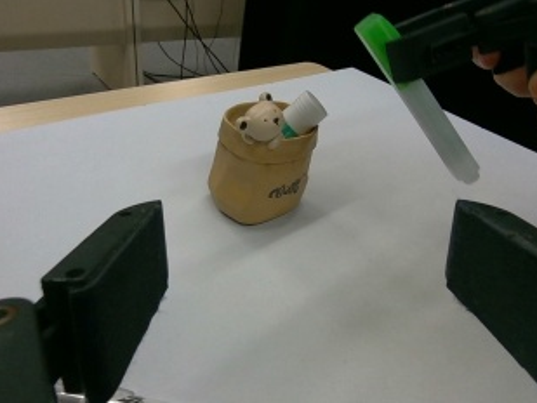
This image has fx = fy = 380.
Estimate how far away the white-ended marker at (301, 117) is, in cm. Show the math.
Real span ≈ 2.6 cm
Edge pixels: (289, 104), (311, 129)
Span in pixels = √((311 - 289)² + (129 - 104)²) = 33 px
Depth = focal length × real span / span in pixels = 380 × 2.6 / 33 = 29.9 cm
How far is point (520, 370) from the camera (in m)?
0.239
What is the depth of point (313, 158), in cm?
40.9
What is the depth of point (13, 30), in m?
1.323
